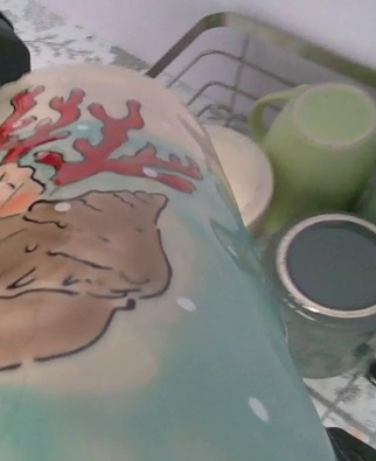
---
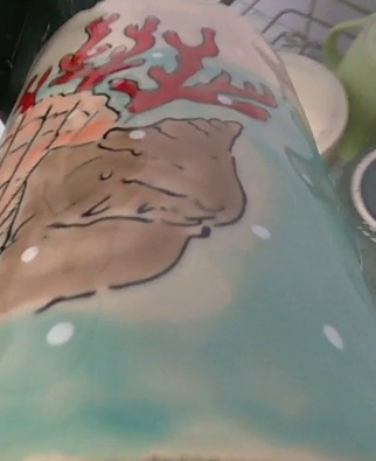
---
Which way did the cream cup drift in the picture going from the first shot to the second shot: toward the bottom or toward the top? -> toward the top
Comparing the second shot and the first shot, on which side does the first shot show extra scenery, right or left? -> right
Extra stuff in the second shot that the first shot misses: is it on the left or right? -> left
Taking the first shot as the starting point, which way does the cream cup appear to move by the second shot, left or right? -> right
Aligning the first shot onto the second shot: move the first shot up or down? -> up
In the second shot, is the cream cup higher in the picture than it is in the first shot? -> yes
